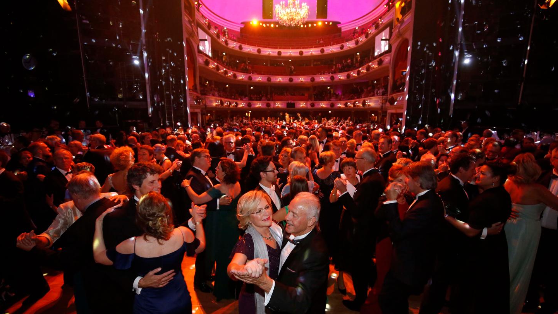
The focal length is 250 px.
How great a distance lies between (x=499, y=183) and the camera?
237 cm

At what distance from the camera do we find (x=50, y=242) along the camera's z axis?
6.92ft

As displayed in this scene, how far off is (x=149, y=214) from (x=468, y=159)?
3.07 m

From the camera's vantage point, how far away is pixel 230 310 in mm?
3042

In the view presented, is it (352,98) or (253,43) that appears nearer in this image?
(352,98)

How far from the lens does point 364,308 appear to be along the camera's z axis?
283 centimetres

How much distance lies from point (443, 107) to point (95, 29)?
1341 cm

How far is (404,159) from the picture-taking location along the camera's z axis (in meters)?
3.47

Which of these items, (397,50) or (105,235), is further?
(397,50)

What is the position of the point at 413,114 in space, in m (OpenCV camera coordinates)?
(6.33, -2.00, 11.81)

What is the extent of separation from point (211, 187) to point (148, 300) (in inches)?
56.5

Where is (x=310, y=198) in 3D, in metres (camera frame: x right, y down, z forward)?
(0.22, 0.29, 1.72)

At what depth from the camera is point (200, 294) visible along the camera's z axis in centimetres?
333

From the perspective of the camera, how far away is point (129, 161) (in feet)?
10.1

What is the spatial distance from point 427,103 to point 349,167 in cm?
995

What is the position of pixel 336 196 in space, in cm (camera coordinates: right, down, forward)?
(66, 46, 288)

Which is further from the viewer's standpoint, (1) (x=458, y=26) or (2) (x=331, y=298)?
(1) (x=458, y=26)

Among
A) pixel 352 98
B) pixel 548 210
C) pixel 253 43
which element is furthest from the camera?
pixel 253 43

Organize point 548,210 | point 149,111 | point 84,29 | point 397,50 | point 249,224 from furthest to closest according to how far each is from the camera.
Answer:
point 397,50 > point 149,111 > point 84,29 > point 548,210 > point 249,224

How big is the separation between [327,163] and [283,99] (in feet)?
92.3

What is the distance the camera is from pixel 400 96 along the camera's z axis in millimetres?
14247

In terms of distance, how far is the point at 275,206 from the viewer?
2.85 metres

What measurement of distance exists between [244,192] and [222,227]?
71cm
